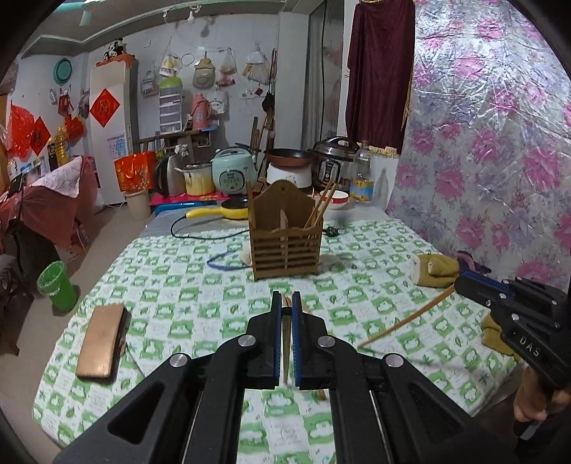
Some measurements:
Prompt: How far from the camera would you say the tablecloth @ <200, 286> is? Use cm. Answer in JSON.
Response: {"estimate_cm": 43}

Prompt: Determine the additional camera distance of the surface at <205, 146> over the surface at <180, 219>. Use cm. Answer in JSON.
Response: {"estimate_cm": 124}

Prompt: What distance separates the wooden holder @ <286, 239> from the camera? Use cm. Answer in JSON.
Response: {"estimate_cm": 43}

Prompt: Need depth of the surface at <435, 274> from the camera. Use cm. Answer in JSON.
Response: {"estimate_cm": 42}

Prompt: I want to know how far the surface at <195, 309> is from the camera. Use cm. Answer in JSON.
Response: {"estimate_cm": 37}

Prompt: Where along the depth axis is the surface at <211, 146>, counting from the camera? Use cm. Answer in JSON.
Response: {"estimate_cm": 203}

Prompt: I'd like to know the distance between the surface at <123, 184> and the wooden holder @ <286, 239>. Use cm. Answer in JSON.
Response: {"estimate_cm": 201}

